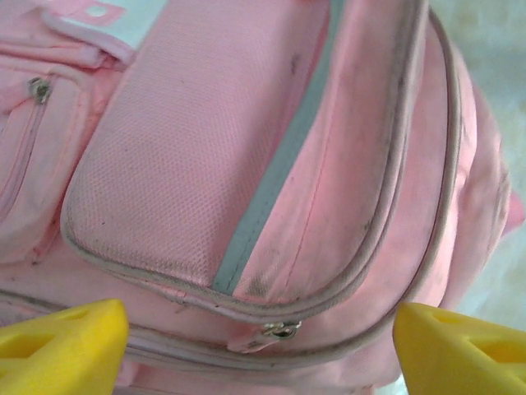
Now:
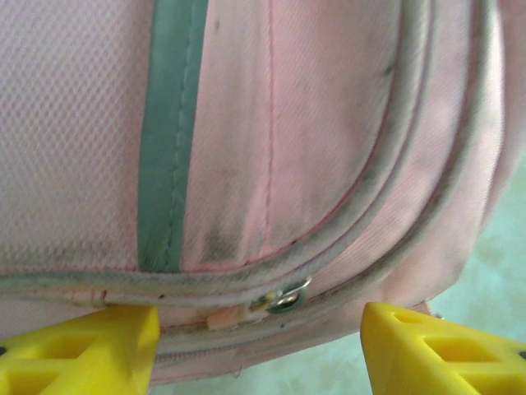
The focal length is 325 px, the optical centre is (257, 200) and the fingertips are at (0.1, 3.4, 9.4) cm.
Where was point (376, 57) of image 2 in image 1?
[363, 218]
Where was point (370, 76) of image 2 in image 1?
[358, 225]
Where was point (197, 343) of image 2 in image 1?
[212, 358]
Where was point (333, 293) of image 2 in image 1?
[312, 352]
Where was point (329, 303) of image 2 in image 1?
[308, 359]
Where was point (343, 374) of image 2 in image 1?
out of view
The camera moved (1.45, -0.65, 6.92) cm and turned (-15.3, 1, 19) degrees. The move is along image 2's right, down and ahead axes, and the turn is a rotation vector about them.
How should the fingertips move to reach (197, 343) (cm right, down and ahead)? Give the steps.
In image 1: (212, 358)
Lens distortion: small
Corrected for the turn = (212, 358) rotated by (15.3, -1, -19) degrees = (246, 269)
Disparity in y = 269 - 343 = -74 px
Pixels from centre = 269 - 200 = 69 px
Depth = (focal length * move down - pixels from centre * move ahead) / disparity = (325 * (-0.65) - 69 * 6.92) / (-74) = (-211.25 - 477.48) / (-74) = -688.73 / (-74) = 9.3 cm
Right of the camera = (x - centre x) * depth / focal length = (197 - 257) * 9.3 / 325 = -1.7 cm
Down from the camera = (y - centre y) * depth / focal length = (343 - 200) * 9.3 / 325 = 4.1 cm
Offset = (right, down, depth) - fingertips = (-1.7, 4.1, 9.3) - (0.1, 3.4, 9.4) = (-1.8, 0.7, -0.1) cm
Is that point where the fingertips would close? yes
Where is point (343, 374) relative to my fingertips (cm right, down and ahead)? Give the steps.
In image 1: out of view, so can't triangulate
Depth ~ 17.6 cm
Right of the camera ~ 4.7 cm
Down from the camera ~ 9.6 cm
Offset = (right, down, depth) - fingertips = (4.7, 9.6, 17.6) - (0.1, 3.4, 9.4) = (4.6, 6.2, 8.2) cm
Is that point where the fingertips would close? no
